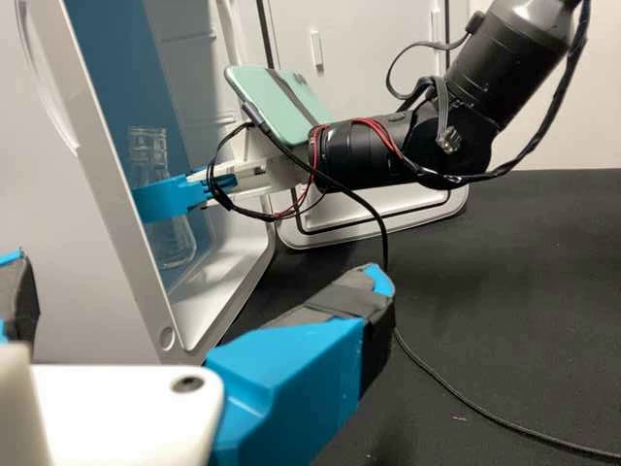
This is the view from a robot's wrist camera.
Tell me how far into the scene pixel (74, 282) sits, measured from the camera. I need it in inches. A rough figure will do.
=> The depth is 12 in.
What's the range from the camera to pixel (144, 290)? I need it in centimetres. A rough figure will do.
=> Somewhere near 33 cm.
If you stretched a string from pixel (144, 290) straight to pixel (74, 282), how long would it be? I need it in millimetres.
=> Best guess: 47 mm.
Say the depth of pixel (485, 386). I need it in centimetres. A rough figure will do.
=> 33 cm or so.
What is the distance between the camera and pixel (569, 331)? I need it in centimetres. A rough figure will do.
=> Close to 37 cm.
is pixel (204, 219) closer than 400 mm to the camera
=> No.
